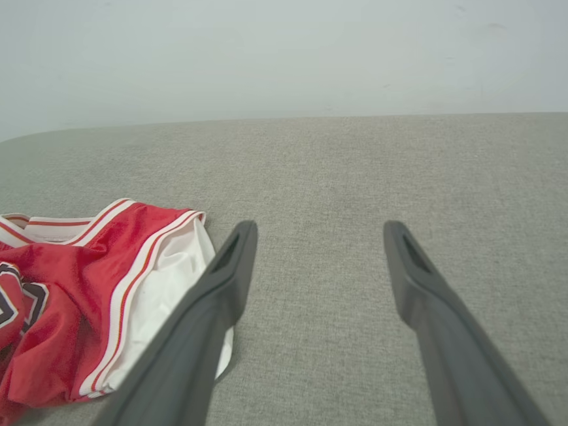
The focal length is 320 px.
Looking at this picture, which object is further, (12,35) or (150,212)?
(12,35)

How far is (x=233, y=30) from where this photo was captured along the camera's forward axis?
0.554 m

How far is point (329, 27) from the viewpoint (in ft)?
1.677

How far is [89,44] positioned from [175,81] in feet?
0.584

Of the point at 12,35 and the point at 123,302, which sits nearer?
the point at 123,302

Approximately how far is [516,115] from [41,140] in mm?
738

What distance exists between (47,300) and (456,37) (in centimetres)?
60.2

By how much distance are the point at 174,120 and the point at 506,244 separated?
0.673m

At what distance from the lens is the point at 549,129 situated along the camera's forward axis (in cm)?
33.7

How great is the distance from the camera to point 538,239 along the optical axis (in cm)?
22.7

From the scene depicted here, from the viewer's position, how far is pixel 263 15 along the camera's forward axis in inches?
20.66

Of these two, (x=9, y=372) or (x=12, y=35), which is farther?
(x=12, y=35)

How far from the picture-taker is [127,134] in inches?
20.30

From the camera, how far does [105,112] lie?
2.457 ft

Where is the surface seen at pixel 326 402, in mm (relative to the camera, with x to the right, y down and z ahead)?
(25, 112, 184)

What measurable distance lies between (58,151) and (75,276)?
1.128 ft

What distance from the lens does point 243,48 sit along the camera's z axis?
0.571 m

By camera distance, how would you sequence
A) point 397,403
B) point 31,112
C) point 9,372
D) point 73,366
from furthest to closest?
point 31,112
point 73,366
point 9,372
point 397,403

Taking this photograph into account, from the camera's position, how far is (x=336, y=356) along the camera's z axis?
0.655 ft

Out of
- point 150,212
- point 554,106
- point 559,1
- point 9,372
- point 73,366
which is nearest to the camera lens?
point 9,372

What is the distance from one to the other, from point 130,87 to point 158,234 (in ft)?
1.770

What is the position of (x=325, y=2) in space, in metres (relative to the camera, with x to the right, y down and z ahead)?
(0.064, -0.331, 0.489)

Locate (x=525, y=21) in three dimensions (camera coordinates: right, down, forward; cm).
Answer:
(36.1, -28.9, 42.9)
